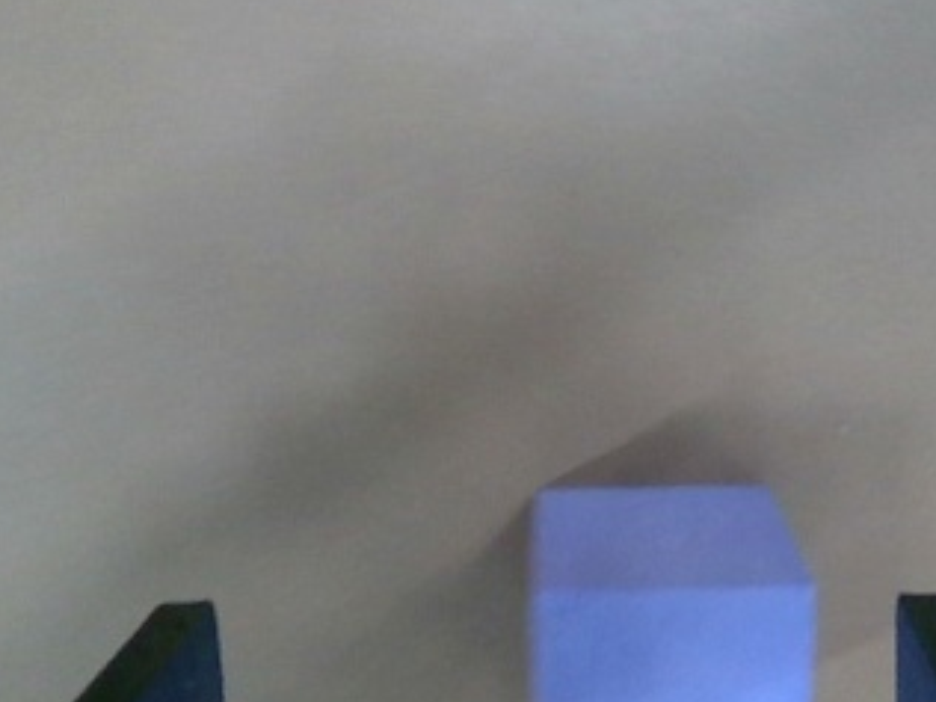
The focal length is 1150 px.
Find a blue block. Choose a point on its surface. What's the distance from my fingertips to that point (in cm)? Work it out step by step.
Where the fingertips would meet: pixel (559, 617), depth ≈ 16.4 cm
Blue block: pixel (670, 593), depth ≈ 24.6 cm
Ahead = object depth − fingertip depth = 24.6 − 16.4 = 8.2 cm
Right of the fingertips ≈ 1.8 cm
Down from the fingertips ≈ 2.5 cm
Total distance = √(ahead² + right² + down²) = √(8.2² + 1.8² + 2.5²) = 8.8 cm
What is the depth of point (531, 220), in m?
0.287
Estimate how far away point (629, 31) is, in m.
0.282
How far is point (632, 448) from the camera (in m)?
0.297
